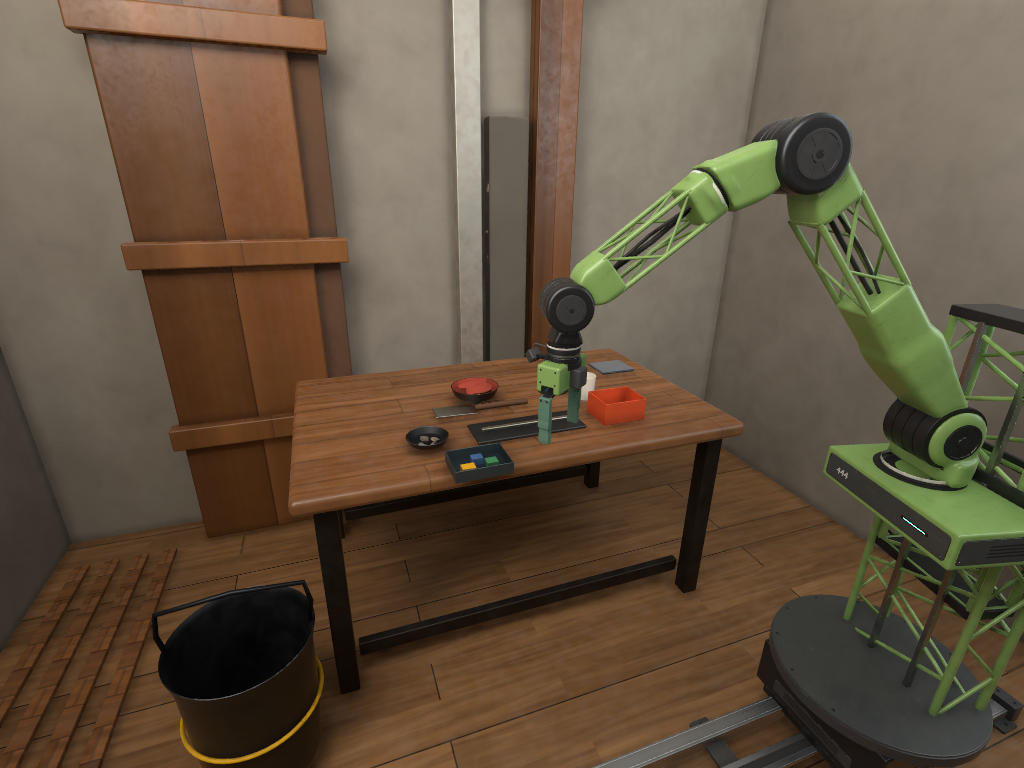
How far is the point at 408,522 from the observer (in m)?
2.352

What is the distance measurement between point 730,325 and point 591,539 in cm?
146.7

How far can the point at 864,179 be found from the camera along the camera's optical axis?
2092 millimetres

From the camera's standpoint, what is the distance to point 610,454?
1.539 metres

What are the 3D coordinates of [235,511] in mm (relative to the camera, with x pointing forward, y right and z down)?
(2224, -1189, 548)

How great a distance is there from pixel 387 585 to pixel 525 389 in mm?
920

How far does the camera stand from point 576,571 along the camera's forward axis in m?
2.068

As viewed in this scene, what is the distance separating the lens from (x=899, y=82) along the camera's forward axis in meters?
1.929

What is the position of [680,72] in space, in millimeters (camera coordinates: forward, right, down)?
(2394, 780, -1442)

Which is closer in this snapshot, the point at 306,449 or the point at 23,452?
the point at 306,449

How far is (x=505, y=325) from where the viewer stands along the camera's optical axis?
2.456 metres

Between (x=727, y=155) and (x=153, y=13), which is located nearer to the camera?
(x=727, y=155)

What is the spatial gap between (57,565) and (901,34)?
12.547 feet

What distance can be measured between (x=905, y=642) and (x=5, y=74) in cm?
320.3

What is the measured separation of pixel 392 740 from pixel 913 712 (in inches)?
52.44

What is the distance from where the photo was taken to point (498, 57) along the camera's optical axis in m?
2.109

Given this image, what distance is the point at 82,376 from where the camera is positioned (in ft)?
6.544

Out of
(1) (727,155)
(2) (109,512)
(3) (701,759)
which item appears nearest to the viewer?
(1) (727,155)

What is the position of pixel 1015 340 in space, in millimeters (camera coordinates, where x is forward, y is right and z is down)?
(1692, 1647, -142)

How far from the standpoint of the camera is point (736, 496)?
2578 millimetres

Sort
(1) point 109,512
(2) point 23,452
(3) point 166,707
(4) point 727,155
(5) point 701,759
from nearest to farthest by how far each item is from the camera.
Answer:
(4) point 727,155
(5) point 701,759
(3) point 166,707
(2) point 23,452
(1) point 109,512

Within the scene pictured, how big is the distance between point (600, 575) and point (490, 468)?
788 mm
